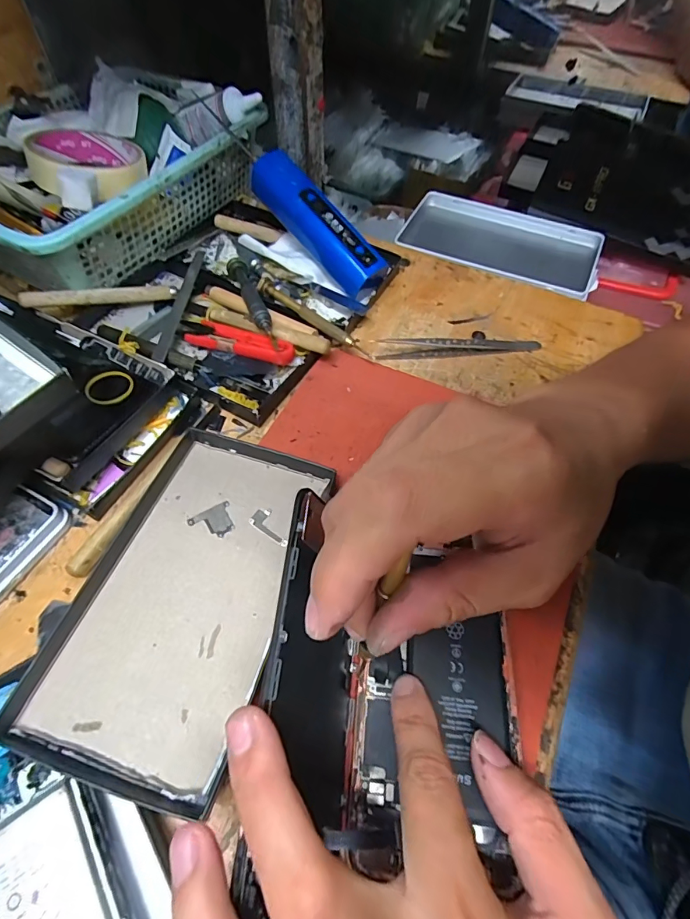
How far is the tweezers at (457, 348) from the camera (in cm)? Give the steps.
Edge pixels: (375, 356), (541, 348)
Real size across the line of sight ≈ 12.4 cm
Size in the image = √((541 - 375)² + (356 - 348)²) = 166 px
Focal length ≈ 450 px
Distance = focal length × real size / size in the image = 450 × 12.4 / 166 = 33.6 cm
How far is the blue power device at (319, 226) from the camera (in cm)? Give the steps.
Edge pixels: (255, 159), (376, 288)
Real size across the line of sight ≈ 14.0 cm
Size in the image = √((376 - 255)² + (288 - 159)²) = 177 px
Distance = focal length × real size / size in the image = 450 × 14.0 / 177 = 35.6 cm
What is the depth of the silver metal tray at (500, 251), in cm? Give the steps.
Edge pixels: (411, 214), (598, 270)
Real size across the line of sight ≈ 18.7 cm
Size in the image = √((598 - 411)² + (270 - 214)²) = 195 px
Distance = focal length × real size / size in the image = 450 × 18.7 / 195 = 43.2 cm
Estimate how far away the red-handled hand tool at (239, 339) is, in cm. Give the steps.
Edge pixels: (184, 333), (292, 361)
Real size across the line of sight ≈ 8.0 cm
Size in the image = √((292 - 184)² + (361 - 333)²) = 112 px
Distance = focal length × real size / size in the image = 450 × 8.0 / 112 = 32.1 cm
